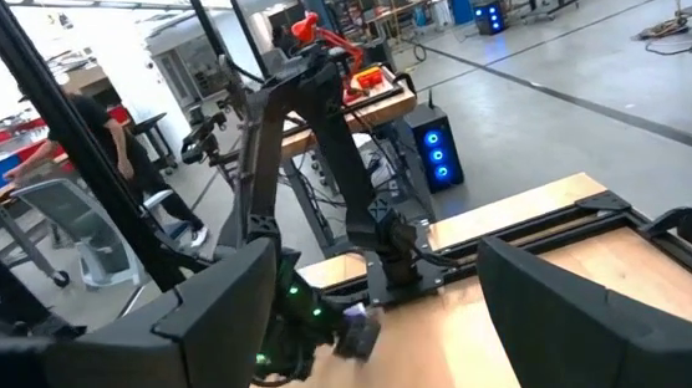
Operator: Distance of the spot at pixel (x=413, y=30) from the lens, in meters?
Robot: 6.143 meters.
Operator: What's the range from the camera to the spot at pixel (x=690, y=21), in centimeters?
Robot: 348.5 centimeters.
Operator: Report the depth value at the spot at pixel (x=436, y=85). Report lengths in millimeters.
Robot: 4788 millimeters.
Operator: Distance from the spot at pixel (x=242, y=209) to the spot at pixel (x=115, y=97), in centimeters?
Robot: 526.2 centimeters.
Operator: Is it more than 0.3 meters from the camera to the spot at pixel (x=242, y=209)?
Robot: Yes.
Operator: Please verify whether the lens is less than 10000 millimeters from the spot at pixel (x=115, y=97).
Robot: Yes.
